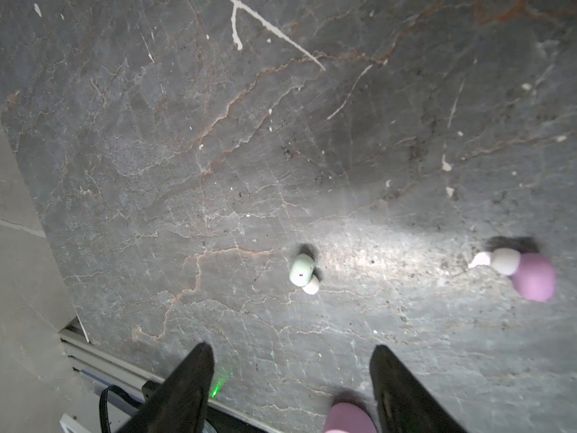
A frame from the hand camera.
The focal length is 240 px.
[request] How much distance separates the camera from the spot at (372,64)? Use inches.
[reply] 4.8 inches from the camera.
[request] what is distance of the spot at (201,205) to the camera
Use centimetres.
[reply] Estimated at 19.9 centimetres.
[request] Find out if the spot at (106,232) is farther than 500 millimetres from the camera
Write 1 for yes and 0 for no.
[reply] 0
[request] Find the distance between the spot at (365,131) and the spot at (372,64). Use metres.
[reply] Straight line: 0.030 metres.
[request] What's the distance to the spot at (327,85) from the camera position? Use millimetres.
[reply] It's about 134 millimetres away.
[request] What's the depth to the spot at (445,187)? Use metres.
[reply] Estimated at 0.124 metres.
